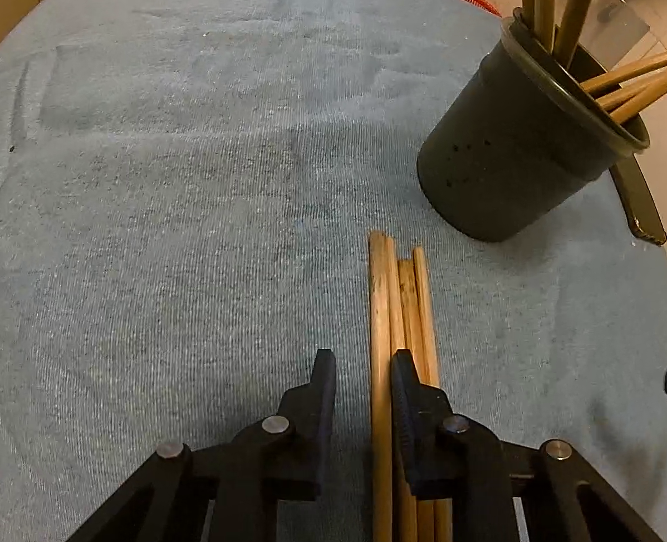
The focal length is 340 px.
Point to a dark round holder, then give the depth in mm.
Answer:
(505,169), 122 mm

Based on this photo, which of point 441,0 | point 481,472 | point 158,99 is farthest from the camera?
point 441,0

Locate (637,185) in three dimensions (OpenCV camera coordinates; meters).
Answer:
(0.321, -0.093, 0.247)

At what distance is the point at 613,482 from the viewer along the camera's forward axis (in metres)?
0.131

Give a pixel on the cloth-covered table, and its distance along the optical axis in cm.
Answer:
[137, 225], 12.6 cm

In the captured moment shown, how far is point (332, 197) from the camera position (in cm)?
15.3

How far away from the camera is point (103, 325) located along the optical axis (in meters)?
0.109

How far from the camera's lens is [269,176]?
5.85 inches

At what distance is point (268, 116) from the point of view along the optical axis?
6.37 inches

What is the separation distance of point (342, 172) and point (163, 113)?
0.099 m

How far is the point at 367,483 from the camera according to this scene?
4.39 inches

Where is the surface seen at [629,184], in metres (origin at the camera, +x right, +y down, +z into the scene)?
(0.299, -0.090, 0.242)

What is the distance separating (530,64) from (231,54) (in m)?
0.170

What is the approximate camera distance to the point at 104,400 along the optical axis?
99mm

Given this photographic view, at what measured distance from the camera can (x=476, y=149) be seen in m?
0.126

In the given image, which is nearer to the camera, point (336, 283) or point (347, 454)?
point (347, 454)

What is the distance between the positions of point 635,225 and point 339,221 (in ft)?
0.933

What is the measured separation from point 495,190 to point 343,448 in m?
0.122

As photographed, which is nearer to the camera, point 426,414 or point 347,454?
point 426,414
